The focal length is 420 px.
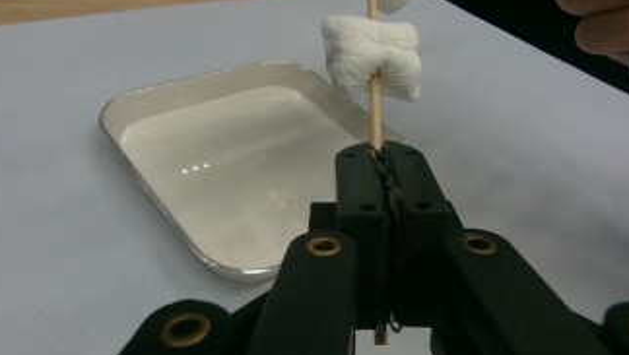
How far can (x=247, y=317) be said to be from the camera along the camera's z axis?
0.064 m

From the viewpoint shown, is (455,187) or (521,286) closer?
(521,286)

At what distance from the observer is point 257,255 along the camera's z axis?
8.28 inches

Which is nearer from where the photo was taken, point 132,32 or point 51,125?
point 51,125

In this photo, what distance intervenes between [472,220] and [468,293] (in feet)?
0.685

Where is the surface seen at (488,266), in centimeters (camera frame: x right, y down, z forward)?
(2.8, 1.4, 6.6)

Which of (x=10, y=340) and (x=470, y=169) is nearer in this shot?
(x=10, y=340)

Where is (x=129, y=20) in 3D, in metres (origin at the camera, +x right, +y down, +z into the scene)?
(-0.156, -0.133, 0.359)

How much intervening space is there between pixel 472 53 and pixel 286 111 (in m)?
0.254

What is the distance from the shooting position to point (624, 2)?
16.7 centimetres

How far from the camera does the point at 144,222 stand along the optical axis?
215mm

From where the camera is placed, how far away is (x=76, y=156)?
0.239m

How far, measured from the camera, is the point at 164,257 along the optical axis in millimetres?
203

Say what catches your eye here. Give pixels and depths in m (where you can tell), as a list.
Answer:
- thin wooden skewer (373, 111)
- white tray (216, 136): 0.269 m

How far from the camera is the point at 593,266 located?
24.6cm

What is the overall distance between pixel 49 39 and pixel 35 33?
1.2 centimetres

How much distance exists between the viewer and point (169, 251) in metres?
0.205

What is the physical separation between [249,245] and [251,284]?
0.071 feet
